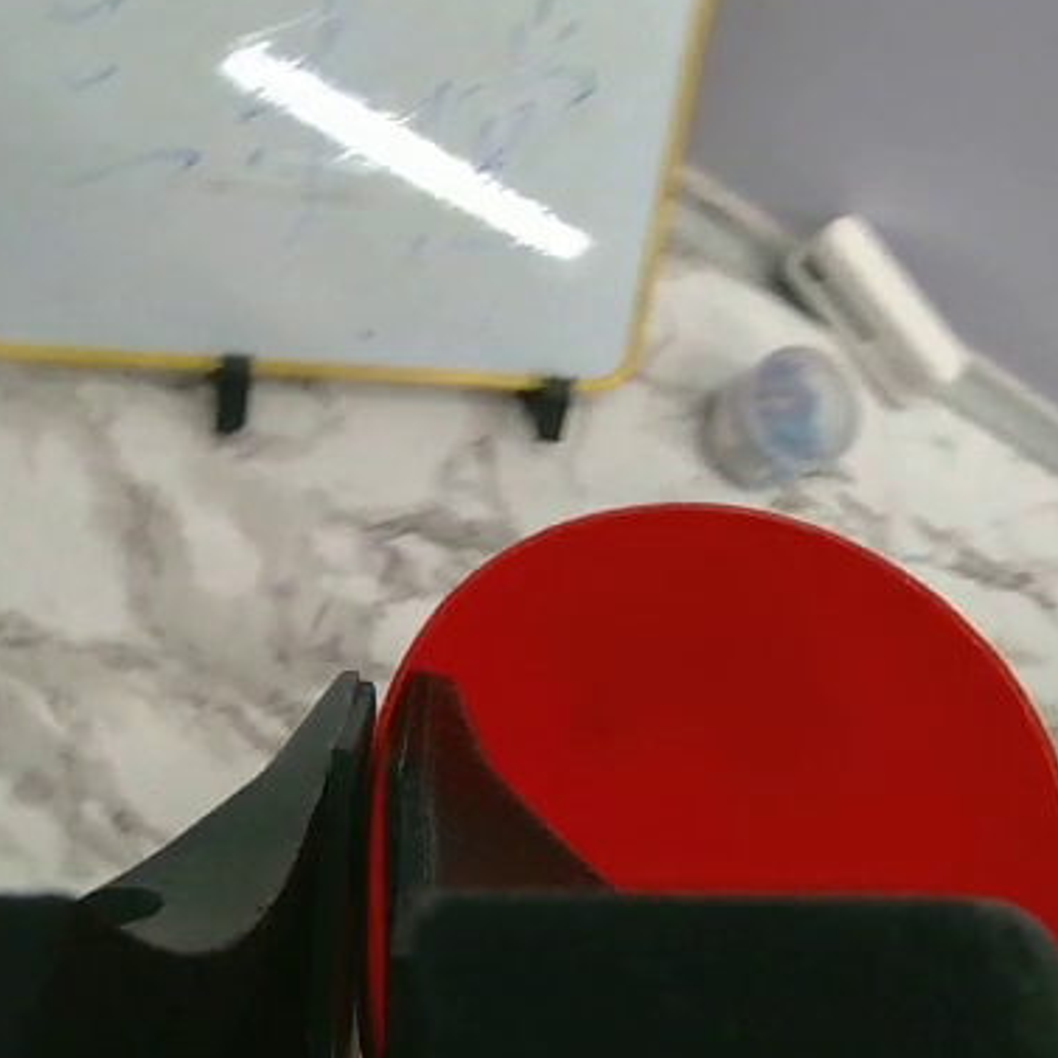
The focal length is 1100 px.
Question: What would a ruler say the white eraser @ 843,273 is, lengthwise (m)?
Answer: 0.102 m

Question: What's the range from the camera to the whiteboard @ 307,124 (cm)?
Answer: 43.7 cm

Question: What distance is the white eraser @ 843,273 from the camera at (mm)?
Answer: 568 mm

